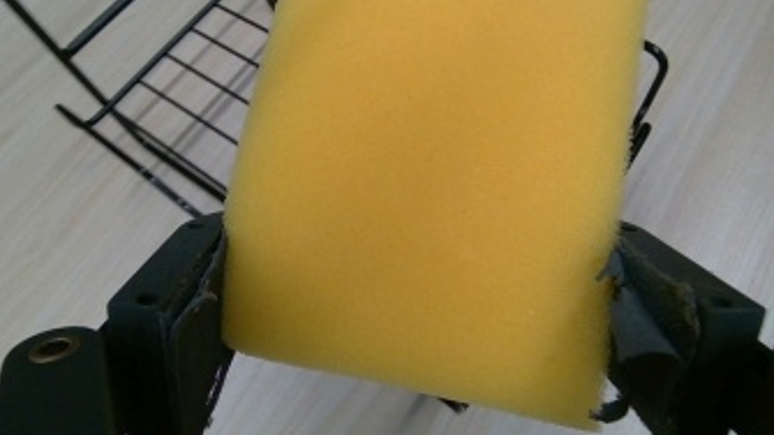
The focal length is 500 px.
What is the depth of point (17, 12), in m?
0.179
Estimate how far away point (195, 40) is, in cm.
28.3
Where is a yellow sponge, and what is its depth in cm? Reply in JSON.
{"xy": [426, 195], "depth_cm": 8.5}
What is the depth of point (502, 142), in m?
0.084
